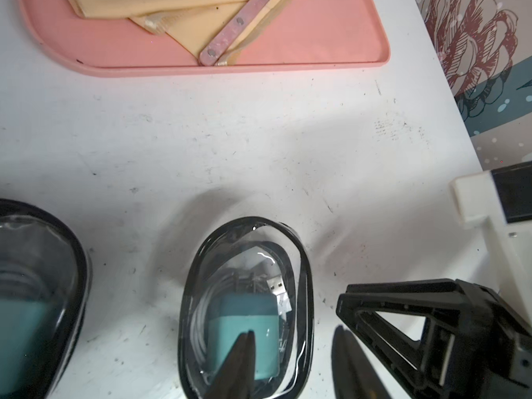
To line the hand up with the pink tray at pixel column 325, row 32, how far left or right, and how far up or down? (in cm) Number only. Positive means right and down.
[+3.8, -10.6]
How far ahead of the fingertips is the pink tray, measured along the gripper's pointing direction? (in cm) Number only.
30.3
